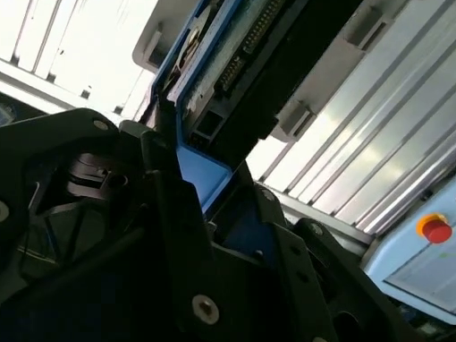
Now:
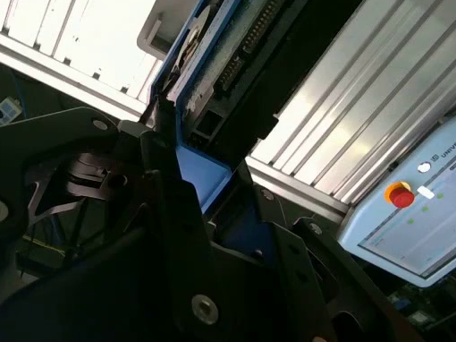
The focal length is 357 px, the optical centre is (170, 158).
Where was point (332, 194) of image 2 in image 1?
[354, 224]
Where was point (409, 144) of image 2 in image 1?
[444, 170]
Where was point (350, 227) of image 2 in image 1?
[375, 262]
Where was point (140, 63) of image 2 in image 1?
[137, 80]
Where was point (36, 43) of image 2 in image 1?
[14, 57]
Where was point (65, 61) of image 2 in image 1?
[49, 77]
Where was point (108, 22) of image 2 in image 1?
[99, 33]
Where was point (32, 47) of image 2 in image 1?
[9, 61]
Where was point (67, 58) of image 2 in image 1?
[51, 74]
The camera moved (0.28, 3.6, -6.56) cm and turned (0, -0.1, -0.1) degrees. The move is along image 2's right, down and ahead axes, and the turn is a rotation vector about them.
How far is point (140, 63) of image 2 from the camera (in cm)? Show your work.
Same point in image 1: (137, 80)
Lens distortion: small
Corrected for the turn = (137, 80) rotated by (0, 0.1, 0.1) degrees = (138, 80)
Shift in y = 80 - 63 = 17 px
Pixels from centre = 80 - 158 = -78 px
Depth = (focal length · move down - pixels from centre · move ahead) / shift = (357 · 3.6 - (-78) · (-6.56)) / 17 = (1285.2 - 511.68) / 17 = 773.52 / 17 = 45.5 cm
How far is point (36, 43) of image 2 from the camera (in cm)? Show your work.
Same point in image 1: (14, 57)
Lens distortion: small
Corrected for the turn = (14, 57) rotated by (0, 0.1, 0.1) degrees = (15, 57)
Shift in x = 15 - 36 = -21 px
Pixels from centre = 15 - 170 = -155 px
Depth = (focal length · move right - pixels from centre · move ahead) / shift = (357 · 0.28 - (-155) · (-6.56)) / (-21) = (99.96 - 1016.8) / (-21) = -916.84 / (-21) = 43.7 cm
